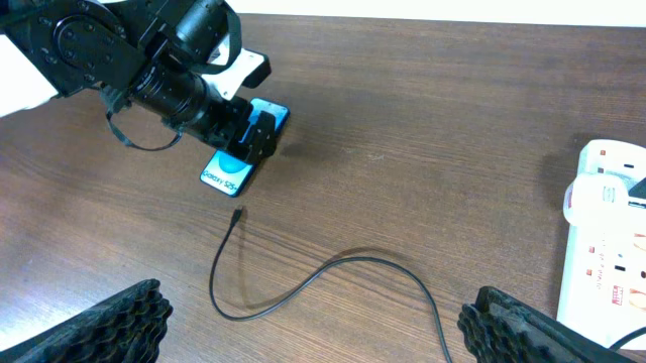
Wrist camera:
Should the TCP slide left or right to align with the phone @ (227, 172)?
left
If we only count the gripper's forward direction, how far is the phone @ (227, 172) from the fingertips in mm? A rough figure will do.
366 mm
